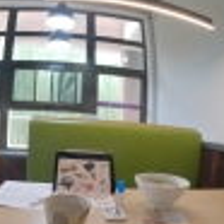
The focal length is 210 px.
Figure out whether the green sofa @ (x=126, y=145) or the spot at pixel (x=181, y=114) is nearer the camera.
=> the green sofa @ (x=126, y=145)
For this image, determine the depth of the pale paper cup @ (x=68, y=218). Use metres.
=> 0.383m
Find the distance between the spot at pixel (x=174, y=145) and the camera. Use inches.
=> 61.3in
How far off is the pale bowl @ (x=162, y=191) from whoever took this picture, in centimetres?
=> 60.4cm
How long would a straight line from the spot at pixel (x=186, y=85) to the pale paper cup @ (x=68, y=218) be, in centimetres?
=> 260.7cm
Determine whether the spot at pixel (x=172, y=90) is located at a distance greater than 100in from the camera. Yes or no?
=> yes
